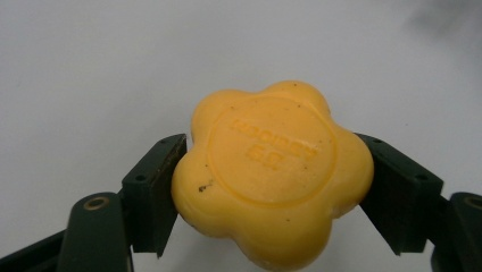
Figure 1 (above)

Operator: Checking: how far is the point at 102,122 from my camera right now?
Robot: ~155 mm
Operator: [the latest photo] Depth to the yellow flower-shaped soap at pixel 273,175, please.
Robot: ~66 mm
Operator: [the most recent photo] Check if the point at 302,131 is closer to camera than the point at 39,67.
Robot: yep
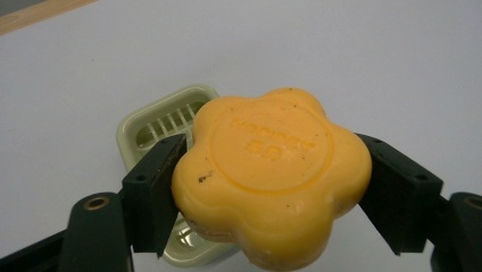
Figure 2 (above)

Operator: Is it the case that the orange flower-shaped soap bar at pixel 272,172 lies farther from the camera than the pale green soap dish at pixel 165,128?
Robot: nope
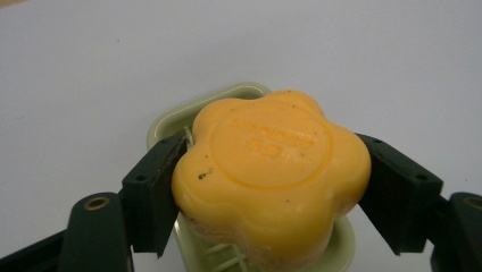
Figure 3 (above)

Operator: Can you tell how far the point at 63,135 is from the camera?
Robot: ~185 mm
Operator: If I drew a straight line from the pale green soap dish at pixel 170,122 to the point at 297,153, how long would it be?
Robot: ~104 mm
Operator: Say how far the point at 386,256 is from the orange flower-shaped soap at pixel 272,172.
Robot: ~131 mm
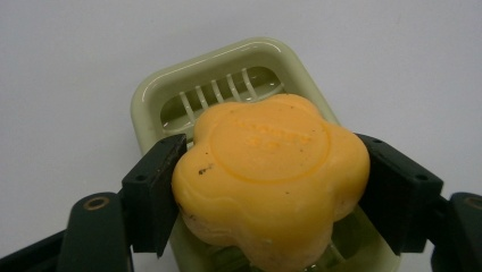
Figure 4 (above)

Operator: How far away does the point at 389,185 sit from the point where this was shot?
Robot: ~73 mm
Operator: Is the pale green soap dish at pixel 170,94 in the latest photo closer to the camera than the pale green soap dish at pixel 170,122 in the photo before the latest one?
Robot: yep
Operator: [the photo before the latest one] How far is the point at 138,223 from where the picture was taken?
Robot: ~68 mm
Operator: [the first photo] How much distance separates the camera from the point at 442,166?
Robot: ~143 mm
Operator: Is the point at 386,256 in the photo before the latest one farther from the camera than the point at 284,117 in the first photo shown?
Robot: yep
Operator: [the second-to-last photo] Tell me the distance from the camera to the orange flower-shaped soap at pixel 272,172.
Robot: ~66 mm
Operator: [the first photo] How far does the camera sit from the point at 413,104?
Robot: ~156 mm
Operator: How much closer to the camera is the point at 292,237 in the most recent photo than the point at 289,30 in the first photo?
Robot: 114 mm
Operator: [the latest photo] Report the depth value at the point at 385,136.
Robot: ~142 mm
